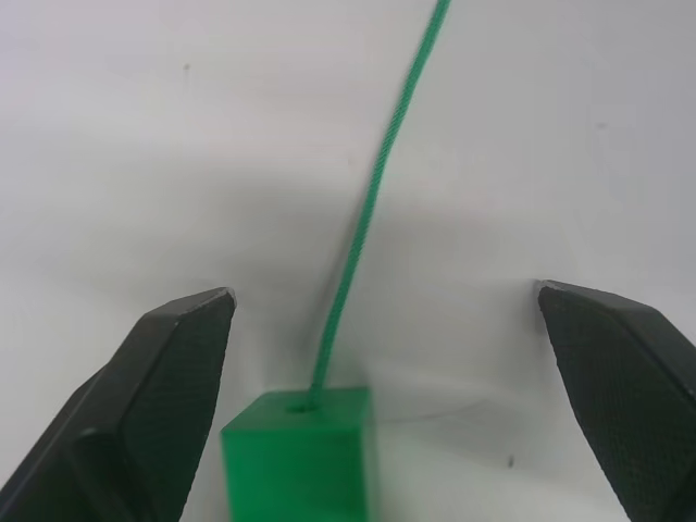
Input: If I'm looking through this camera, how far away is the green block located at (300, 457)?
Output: 8.0cm
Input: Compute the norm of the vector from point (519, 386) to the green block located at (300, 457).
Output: 5.3cm
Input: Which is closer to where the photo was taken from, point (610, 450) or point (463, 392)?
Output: point (610, 450)
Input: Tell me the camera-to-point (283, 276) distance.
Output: 10.7cm
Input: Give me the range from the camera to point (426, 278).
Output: 10.3cm
